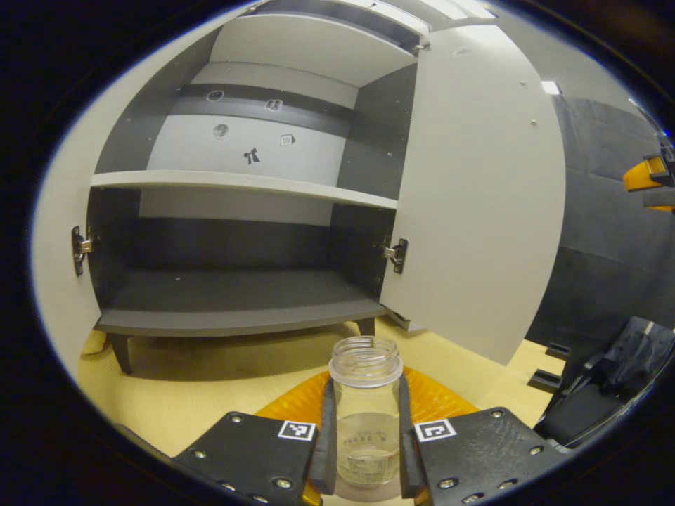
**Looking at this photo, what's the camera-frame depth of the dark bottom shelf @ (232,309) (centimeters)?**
Approx. 29.2 centimeters.

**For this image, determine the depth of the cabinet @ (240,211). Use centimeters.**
Approx. 47.4 centimeters.

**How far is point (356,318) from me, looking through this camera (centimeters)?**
Approx. 33.3 centimeters.

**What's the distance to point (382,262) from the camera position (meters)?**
Approx. 0.393 meters.

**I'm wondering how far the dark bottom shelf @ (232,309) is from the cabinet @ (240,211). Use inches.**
Approx. 11.0 inches.

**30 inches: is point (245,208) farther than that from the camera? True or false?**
False.

